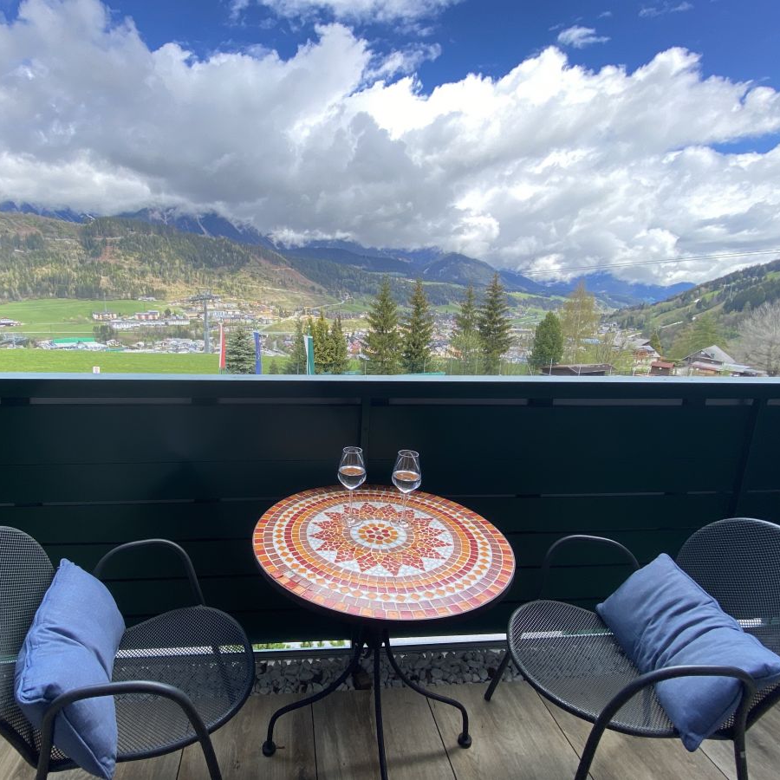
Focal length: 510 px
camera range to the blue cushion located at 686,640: 1.084 m
